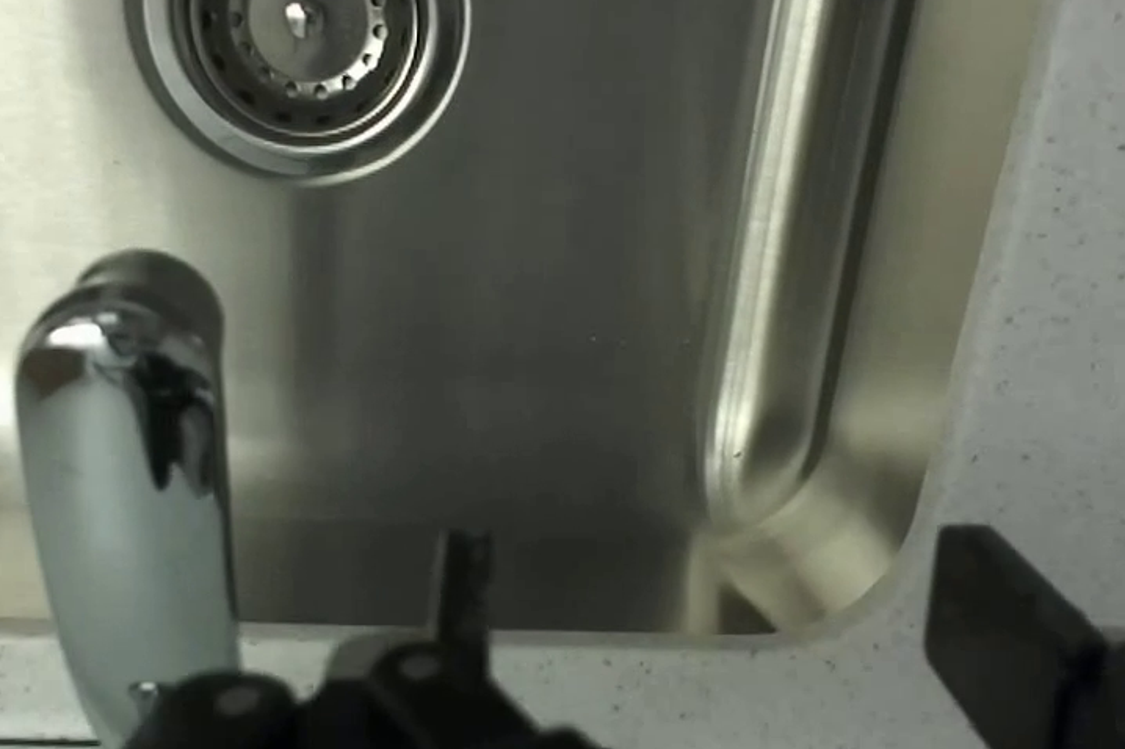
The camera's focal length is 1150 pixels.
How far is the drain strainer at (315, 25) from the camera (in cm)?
41.3
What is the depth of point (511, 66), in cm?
42.7
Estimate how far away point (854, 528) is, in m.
0.385
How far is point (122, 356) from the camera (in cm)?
14.2
